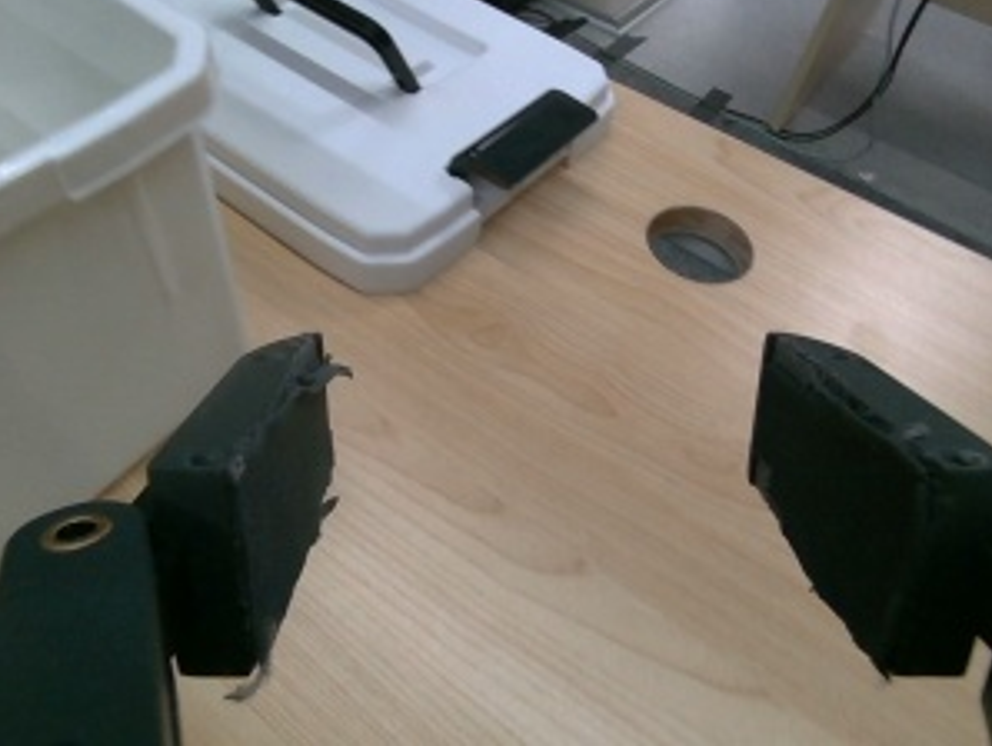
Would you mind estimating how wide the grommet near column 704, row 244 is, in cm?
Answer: About 4.7 cm.
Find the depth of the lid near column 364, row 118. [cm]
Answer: Close to 31.5 cm.
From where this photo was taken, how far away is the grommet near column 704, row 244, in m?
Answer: It's 0.329 m away.
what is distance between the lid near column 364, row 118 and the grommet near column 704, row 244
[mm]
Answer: Just about 162 mm.
